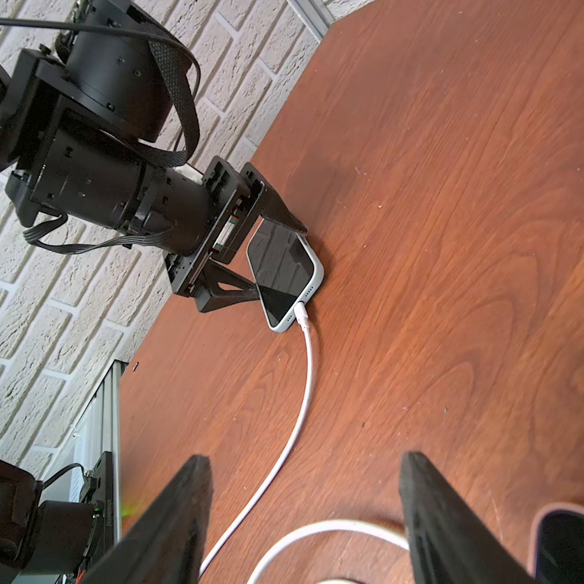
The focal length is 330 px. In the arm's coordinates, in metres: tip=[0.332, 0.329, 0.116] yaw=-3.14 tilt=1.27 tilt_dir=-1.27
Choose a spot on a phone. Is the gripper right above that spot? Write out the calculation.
Phone: at (287, 273)
Where the gripper would land: (456, 513)
Error right in the picture ≈ -0.111 m
Error up in the picture ≈ 0.194 m
Picture right, in the arm's axes = (cos(yaw), sin(yaw)) = (cos(-3.14), sin(-3.14)) = (-1.000, -0.002)
Picture up, in the arm's axes = (-sin(yaw), cos(yaw)) = (0.002, -1.000)
Move = error right × picture right + error up × picture up = -0.111 × (-1.000, -0.002) + 0.194 × (0.002, -1.000) = (0.111, -0.194) m
Goal = tip + move = (0.332, 0.329) + (0.111, -0.194) = (0.443, 0.135) m
Length of the move = √(0.111² + (-0.194)²) = 0.224 m
Lined up (within 0.02 m)? 0.224 ≥ 0.02, so no
